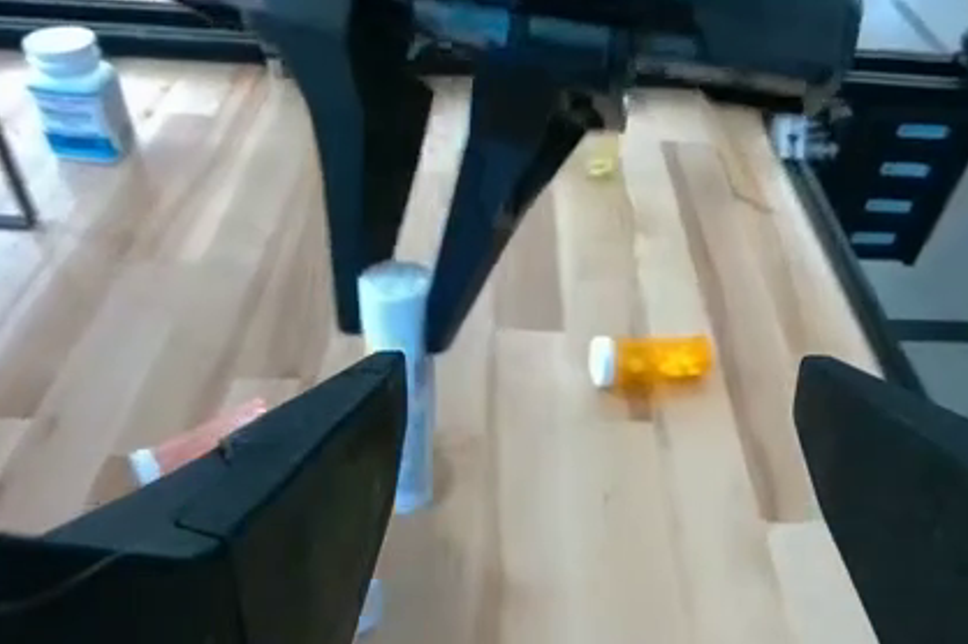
how wide the white bottle at x=72, y=79 is? Round it.
Answer:
2 inches
how long is the white bottle at x=72, y=79
Round it.
Answer:
3 inches
Camera-wise, the white cap at x=603, y=346 or the white bottle at x=72, y=79, which is closer?
Answer:
the white cap
